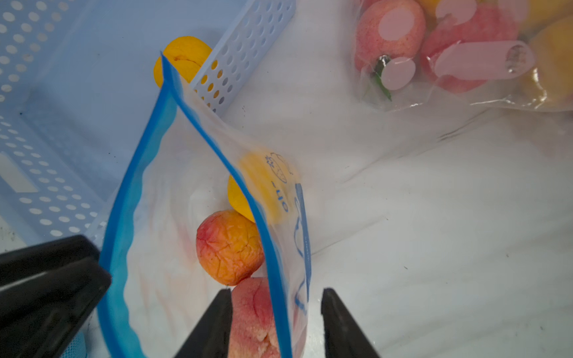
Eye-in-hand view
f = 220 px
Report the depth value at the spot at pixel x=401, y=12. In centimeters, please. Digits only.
18.5
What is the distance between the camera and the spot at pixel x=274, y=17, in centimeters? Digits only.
21.0
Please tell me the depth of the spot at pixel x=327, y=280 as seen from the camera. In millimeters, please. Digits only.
232
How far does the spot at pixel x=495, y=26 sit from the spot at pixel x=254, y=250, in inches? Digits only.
9.2
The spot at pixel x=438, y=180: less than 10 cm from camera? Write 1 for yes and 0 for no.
0
